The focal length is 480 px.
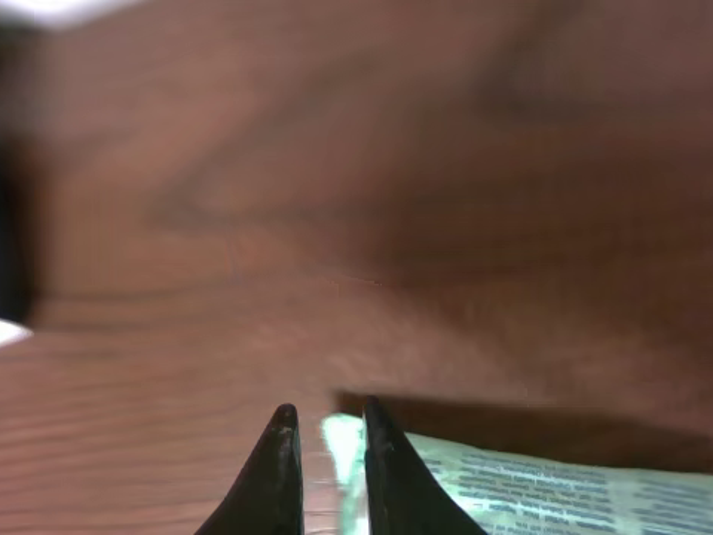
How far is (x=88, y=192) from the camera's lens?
8.07 inches

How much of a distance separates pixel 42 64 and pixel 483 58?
201 millimetres

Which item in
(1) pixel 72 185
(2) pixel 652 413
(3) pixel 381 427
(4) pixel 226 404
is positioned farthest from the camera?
(1) pixel 72 185

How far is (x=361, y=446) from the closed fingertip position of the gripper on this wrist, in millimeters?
87

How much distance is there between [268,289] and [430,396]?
0.07 meters

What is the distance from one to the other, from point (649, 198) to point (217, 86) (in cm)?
17.0

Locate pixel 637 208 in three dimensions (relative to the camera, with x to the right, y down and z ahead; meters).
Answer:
(0.095, -0.020, 0.172)

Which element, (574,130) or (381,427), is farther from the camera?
(574,130)

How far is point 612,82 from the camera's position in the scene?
178 millimetres

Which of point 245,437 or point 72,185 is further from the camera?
point 72,185

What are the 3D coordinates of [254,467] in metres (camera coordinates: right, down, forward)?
(-0.015, 0.029, 0.069)

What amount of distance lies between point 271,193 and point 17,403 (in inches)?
5.71

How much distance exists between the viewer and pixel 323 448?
0.582 feet

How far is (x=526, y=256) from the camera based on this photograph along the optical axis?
0.575 ft

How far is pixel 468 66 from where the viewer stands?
0.19 meters

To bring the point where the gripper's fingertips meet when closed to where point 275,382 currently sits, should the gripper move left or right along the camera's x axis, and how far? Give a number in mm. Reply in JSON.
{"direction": "left", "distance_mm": 23}

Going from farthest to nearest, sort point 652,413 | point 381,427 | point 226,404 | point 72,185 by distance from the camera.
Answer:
point 72,185 → point 226,404 → point 652,413 → point 381,427

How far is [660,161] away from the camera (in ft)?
0.57

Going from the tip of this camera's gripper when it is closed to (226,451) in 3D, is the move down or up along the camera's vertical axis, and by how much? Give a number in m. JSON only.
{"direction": "down", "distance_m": 0.037}

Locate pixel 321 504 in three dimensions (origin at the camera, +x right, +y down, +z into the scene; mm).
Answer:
(-13, 86, 175)

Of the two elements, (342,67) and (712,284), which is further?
(342,67)

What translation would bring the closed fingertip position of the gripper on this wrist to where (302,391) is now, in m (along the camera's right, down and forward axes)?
(-0.012, 0.012, 0.086)

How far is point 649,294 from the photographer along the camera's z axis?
168 millimetres

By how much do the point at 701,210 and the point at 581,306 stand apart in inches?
1.97

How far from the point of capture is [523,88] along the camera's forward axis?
18.2 centimetres

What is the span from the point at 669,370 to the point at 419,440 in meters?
0.08

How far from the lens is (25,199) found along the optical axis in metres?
0.21
